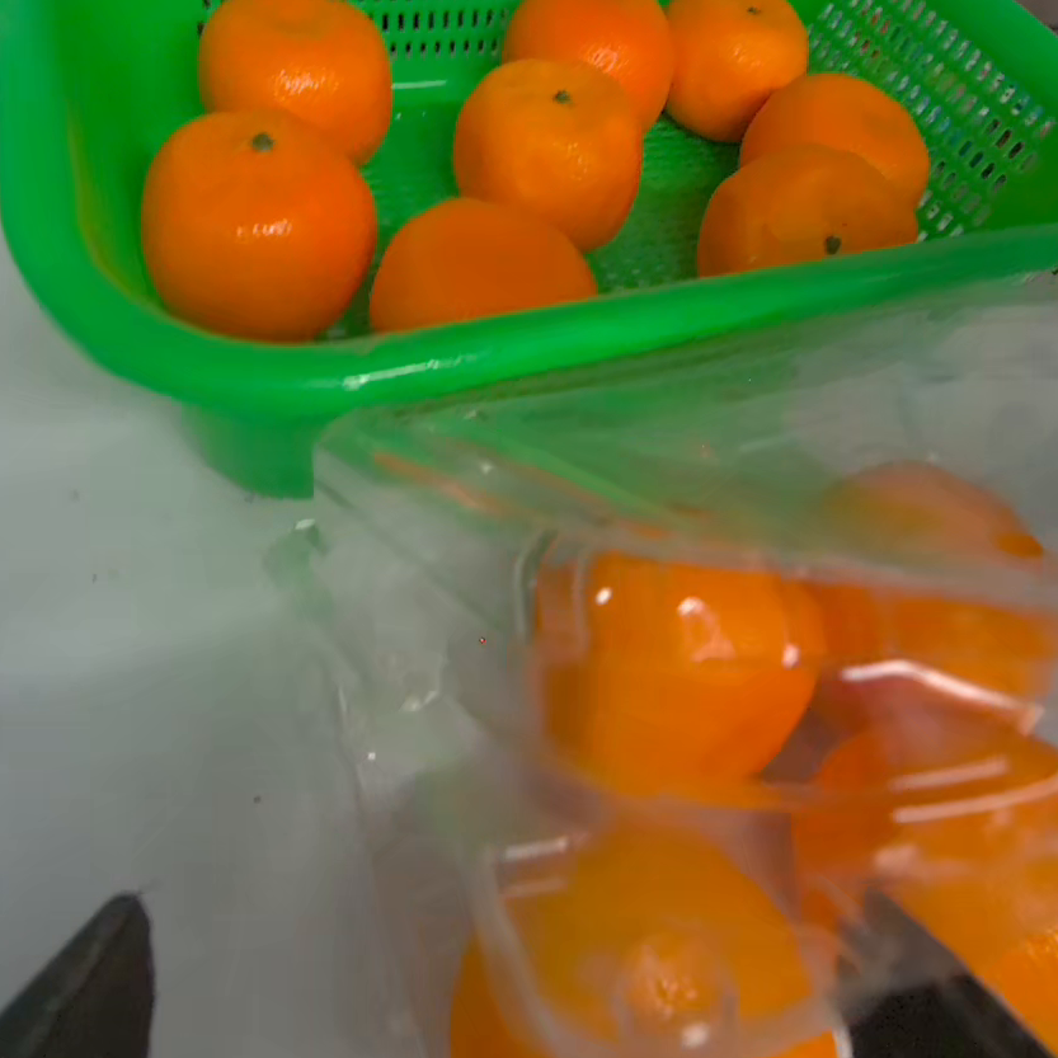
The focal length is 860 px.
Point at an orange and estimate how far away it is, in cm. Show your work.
Position in the image: (288, 47)
Opposite edges: (203, 29), (392, 97)
Size in pixels = √((392 − 203)² + (97 − 29)²) = 201 px
True size ≈ 7.1 cm
Distance = focal length × true size ÷ size in pixels = 860 × 7.1 ÷ 201 = 30.4 cm
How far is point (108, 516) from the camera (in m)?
0.26
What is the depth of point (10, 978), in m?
0.19
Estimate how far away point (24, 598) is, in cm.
23.9
